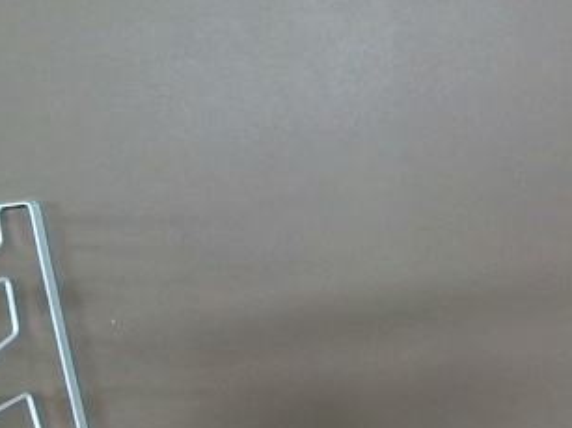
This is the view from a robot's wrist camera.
Estimate the real-world distance between the spot at [226, 187] and the spot at [142, 373]. [centimeters]
Answer:
15.5 centimetres.
From the camera, how far is the spot at [299, 41]? [centimeters]
Answer:
52.3 centimetres.
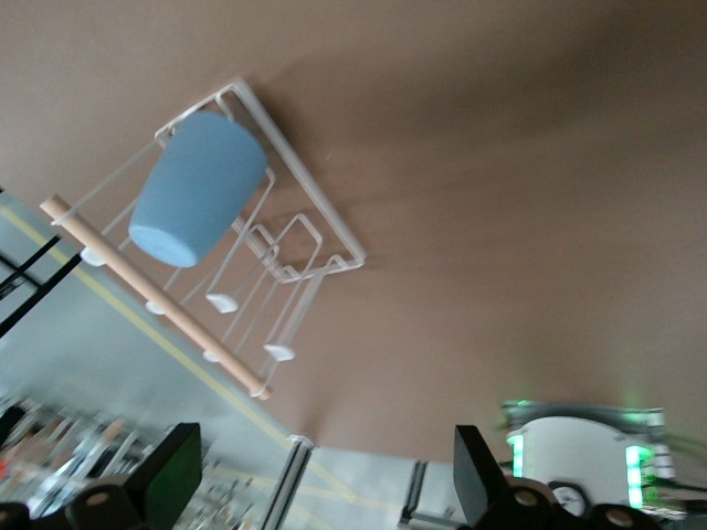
Estimate the real-world distance between the cup located at [199, 188] and the spot at [666, 273]. [centimeters]
Answer:
39.8 centimetres.
From the camera, how far is the cup located at [199, 188]? [centimeters]
Answer:
31.1 centimetres.
